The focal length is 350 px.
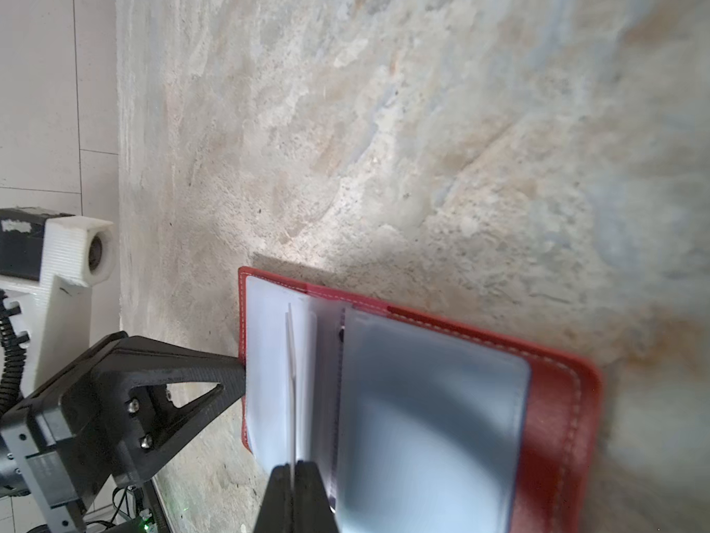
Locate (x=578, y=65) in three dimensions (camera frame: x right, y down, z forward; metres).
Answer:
(0.048, -0.041, 0.090)

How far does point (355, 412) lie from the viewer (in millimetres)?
136

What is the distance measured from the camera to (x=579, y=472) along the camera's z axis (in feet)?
0.291

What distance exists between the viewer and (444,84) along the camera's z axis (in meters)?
0.113

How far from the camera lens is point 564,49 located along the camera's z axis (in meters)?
0.092

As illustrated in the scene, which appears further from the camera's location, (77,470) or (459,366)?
(77,470)

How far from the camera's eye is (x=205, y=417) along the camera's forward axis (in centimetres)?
19.2

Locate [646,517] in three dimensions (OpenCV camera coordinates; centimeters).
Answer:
(6.0, 4.9, 8.3)

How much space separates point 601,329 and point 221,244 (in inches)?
7.89

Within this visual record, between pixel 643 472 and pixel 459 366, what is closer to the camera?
pixel 643 472

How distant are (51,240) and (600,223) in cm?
20.8

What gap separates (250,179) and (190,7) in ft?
0.511

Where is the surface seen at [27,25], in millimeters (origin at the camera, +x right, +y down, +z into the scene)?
(-435, -302, 413)

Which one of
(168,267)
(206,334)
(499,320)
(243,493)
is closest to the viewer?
(499,320)

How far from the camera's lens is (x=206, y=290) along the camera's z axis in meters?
0.248

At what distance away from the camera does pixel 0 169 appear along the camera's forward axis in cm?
41.7

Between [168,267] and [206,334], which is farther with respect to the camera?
[168,267]

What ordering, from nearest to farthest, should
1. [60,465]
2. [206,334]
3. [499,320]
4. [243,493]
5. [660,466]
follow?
[660,466] → [499,320] → [60,465] → [243,493] → [206,334]

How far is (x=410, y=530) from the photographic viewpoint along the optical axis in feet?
0.391

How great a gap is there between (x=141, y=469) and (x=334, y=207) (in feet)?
0.559

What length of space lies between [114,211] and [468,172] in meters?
0.595

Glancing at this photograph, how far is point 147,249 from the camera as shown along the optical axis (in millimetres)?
368

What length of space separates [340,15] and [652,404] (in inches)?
5.81
